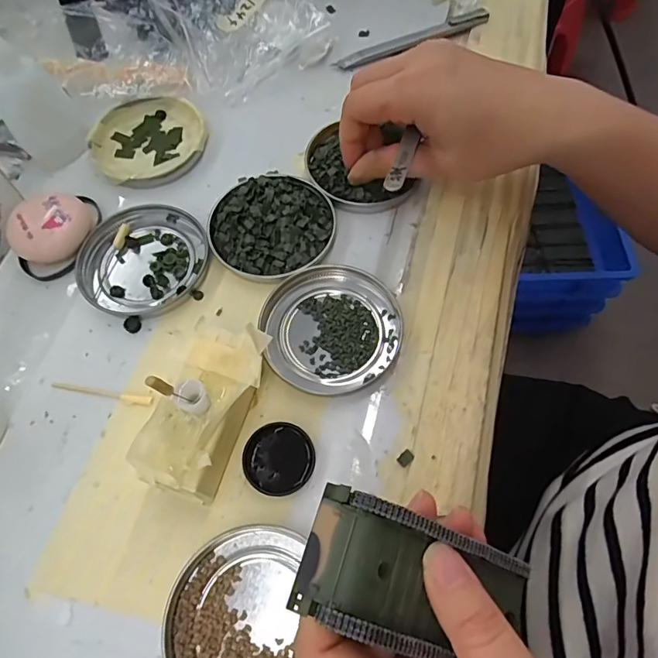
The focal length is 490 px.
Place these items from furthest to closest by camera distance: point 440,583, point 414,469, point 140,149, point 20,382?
point 140,149, point 20,382, point 414,469, point 440,583

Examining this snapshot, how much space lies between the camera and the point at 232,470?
25.1cm

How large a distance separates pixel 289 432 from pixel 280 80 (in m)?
0.26

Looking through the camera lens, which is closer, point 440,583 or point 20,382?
point 440,583

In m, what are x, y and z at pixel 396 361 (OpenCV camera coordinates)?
(0.038, 0.018, 0.273)

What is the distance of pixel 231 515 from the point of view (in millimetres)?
241

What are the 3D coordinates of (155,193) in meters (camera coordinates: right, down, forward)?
(-0.117, -0.091, 0.329)

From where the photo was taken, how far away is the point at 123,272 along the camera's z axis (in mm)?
306

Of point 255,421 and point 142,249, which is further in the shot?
point 142,249

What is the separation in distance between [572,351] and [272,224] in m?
0.85

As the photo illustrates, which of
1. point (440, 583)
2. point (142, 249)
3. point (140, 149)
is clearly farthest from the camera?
point (140, 149)

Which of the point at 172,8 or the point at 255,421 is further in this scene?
the point at 172,8

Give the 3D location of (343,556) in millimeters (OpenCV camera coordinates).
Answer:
(5, 78, 167)

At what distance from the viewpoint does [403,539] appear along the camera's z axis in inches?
6.92

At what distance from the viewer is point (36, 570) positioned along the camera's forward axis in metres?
0.23

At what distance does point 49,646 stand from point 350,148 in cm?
30.3

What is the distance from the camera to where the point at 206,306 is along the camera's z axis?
294 mm

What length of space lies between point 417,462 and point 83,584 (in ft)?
0.56

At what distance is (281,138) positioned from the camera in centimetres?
35.6

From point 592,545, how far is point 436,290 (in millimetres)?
162

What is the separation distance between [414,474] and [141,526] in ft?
0.45

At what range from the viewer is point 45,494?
25.0 centimetres

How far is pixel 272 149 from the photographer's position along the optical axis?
0.35m
